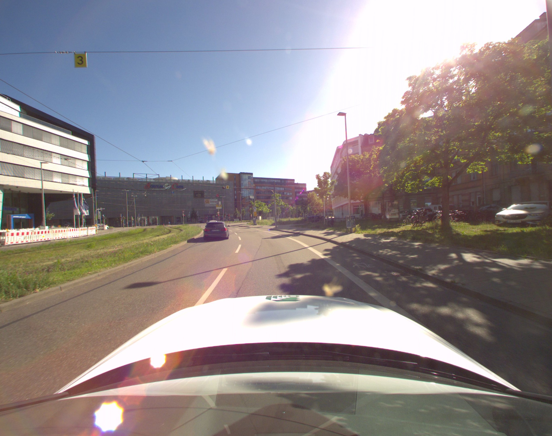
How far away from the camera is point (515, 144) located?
9924 mm

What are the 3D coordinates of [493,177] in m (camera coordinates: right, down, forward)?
(28.04, -5.06, 27.13)

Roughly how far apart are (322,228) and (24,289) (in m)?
19.4

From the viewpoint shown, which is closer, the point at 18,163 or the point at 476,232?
the point at 476,232

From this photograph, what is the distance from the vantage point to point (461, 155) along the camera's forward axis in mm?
13536

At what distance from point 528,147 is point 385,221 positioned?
44.4ft

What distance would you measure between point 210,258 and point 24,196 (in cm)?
6043

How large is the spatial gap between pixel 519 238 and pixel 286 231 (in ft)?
57.0

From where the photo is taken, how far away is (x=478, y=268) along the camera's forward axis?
4.90 metres

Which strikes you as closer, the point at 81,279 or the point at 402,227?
the point at 81,279

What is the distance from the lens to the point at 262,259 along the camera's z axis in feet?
24.7

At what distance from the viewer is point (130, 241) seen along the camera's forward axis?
1538cm

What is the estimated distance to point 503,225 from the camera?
432 inches

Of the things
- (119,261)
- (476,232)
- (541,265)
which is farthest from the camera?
(476,232)

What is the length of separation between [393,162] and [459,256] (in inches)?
365

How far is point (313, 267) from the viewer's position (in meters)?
6.30

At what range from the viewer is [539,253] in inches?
215

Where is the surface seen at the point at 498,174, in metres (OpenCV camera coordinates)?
(27.69, -5.33, 26.15)

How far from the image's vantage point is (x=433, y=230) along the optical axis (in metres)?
11.9

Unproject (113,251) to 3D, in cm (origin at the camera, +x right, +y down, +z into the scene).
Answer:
(-793, 162, 982)

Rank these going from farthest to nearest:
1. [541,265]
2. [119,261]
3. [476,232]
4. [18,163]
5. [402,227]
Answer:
1. [18,163]
2. [402,227]
3. [476,232]
4. [119,261]
5. [541,265]

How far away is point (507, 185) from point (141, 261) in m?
37.7

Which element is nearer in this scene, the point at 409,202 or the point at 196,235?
the point at 196,235
